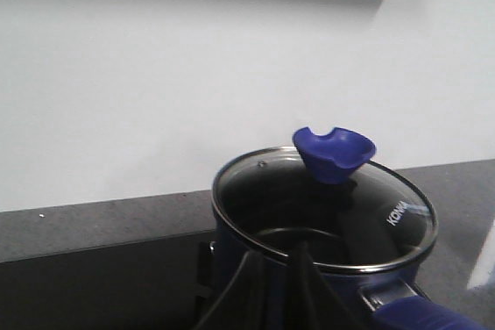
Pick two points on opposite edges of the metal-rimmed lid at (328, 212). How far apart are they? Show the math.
Actual size ~ 16.0 cm
Edge pixels: (212, 191), (436, 232)
Size in pixels = sqrt((436 - 212)**2 + (232 - 191)**2) = 228 px
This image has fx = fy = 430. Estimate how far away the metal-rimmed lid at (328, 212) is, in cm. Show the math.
Depth = focal length * actual size / size in pixels = 430 * 16.0 / 228 = 30.2 cm
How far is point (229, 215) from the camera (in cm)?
29.5
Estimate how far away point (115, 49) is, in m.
0.47
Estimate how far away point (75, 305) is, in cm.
39.8
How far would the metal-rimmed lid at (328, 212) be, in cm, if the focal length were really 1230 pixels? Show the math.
Depth = focal length * actual size / size in pixels = 1230 * 16.0 / 228 = 86.3 cm
